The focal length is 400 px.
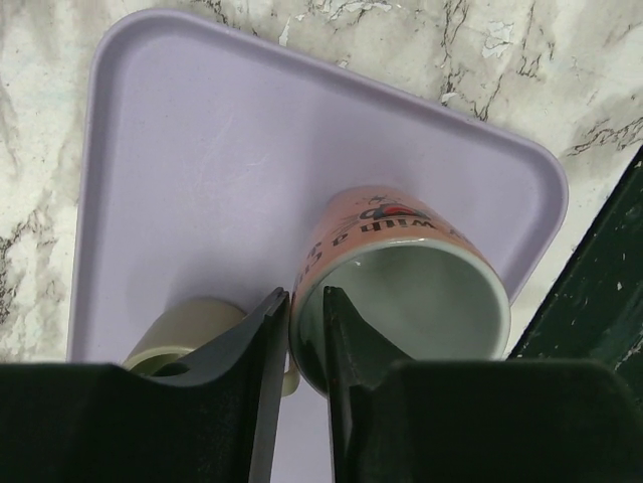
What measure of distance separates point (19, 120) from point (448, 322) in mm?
207

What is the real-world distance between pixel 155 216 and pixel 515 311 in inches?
8.06

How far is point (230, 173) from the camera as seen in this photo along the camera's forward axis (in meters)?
0.188

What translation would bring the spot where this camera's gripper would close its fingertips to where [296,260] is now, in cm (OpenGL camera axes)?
(-0.8, 1.1, -5.9)

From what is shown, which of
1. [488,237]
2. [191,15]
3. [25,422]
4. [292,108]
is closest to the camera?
[25,422]

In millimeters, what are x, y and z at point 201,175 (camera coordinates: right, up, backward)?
(-59, 34, -188)

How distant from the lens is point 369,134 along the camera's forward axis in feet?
0.595

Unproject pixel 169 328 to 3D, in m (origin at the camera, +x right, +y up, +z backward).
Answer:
(-0.071, -0.037, -0.178)

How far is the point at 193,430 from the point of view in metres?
0.053

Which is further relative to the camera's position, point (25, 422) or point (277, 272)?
point (277, 272)

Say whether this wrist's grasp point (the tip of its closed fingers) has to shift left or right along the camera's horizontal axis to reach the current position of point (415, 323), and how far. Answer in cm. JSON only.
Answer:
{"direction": "right", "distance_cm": 4.3}

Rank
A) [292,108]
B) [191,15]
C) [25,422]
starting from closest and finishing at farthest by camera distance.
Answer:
[25,422] < [191,15] < [292,108]

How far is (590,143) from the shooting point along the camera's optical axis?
0.612 ft

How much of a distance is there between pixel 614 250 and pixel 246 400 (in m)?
0.216

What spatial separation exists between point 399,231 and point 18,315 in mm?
233

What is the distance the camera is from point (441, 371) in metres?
0.033

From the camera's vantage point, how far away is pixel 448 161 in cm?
18.6

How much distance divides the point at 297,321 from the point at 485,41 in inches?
5.65

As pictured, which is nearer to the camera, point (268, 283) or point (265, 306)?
point (265, 306)

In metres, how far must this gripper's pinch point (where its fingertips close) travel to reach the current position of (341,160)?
0.071

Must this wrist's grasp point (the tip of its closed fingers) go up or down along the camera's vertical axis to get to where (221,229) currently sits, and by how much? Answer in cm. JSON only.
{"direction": "up", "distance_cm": 2.7}

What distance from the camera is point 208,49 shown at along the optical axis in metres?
0.166

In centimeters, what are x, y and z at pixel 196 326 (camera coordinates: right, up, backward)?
(-5.9, -3.7, -18.0)

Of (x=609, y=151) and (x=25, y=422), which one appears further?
(x=609, y=151)

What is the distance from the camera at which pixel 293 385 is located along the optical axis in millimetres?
187

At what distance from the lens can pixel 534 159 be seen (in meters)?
0.181

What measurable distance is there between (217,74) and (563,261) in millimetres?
199
